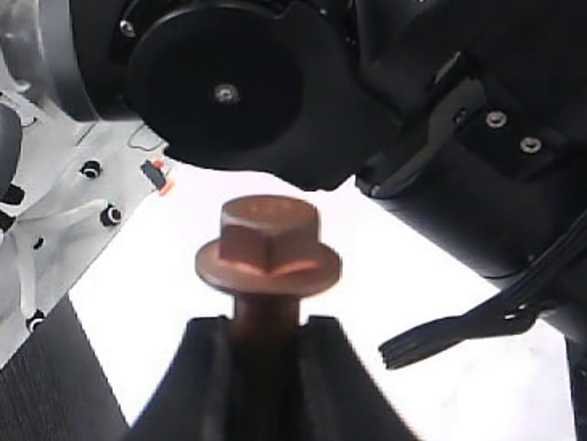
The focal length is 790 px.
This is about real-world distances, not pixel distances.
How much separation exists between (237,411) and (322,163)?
10.4 cm

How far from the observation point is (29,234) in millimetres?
2333

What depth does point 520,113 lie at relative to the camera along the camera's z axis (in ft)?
0.599

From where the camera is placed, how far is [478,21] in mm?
168

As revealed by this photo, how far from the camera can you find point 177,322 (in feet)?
1.894

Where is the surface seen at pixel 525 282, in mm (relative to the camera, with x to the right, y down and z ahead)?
(61, 16, 213)

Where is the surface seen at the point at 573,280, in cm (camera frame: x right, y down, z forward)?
(7.2, 1.5, 21.0)

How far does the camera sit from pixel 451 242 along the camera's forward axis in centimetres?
21.8

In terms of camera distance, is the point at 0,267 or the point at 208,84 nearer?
the point at 208,84

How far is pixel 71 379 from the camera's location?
0.631m

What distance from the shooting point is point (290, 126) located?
0.196m

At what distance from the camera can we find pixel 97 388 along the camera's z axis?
60.0 cm

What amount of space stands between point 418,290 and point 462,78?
0.909 feet

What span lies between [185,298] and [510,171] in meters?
0.418

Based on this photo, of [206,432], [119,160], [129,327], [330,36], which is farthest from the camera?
[119,160]

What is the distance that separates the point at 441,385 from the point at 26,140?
2.898m

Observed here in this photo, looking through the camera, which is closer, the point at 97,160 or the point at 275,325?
the point at 275,325

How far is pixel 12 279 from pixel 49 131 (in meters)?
0.742

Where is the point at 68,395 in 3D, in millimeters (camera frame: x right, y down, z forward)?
(-175, 134, 623)

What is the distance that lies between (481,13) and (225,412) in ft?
0.351

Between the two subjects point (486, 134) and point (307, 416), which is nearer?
point (307, 416)

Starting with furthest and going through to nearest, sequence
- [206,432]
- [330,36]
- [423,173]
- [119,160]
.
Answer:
[119,160] > [423,173] > [330,36] > [206,432]

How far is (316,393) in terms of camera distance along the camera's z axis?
3.87 inches
